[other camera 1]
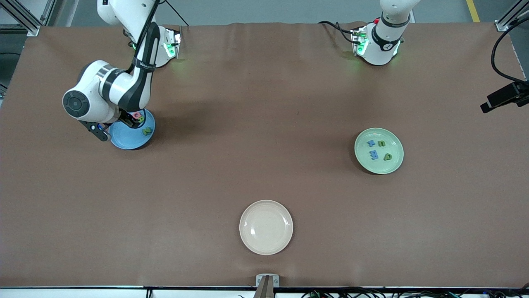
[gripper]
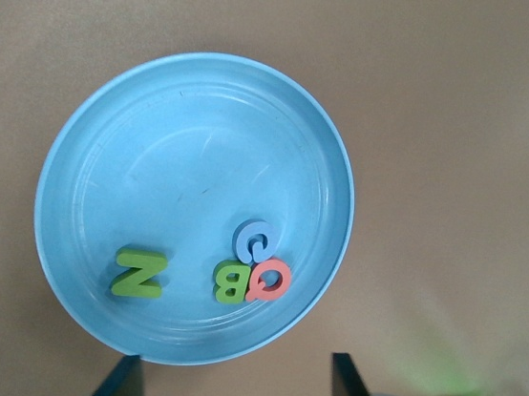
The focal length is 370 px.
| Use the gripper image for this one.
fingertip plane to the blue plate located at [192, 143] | 7.9 cm. |
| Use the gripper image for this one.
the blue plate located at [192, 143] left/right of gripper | Left. |
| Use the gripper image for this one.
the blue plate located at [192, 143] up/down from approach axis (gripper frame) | Up by 10.6 cm. |
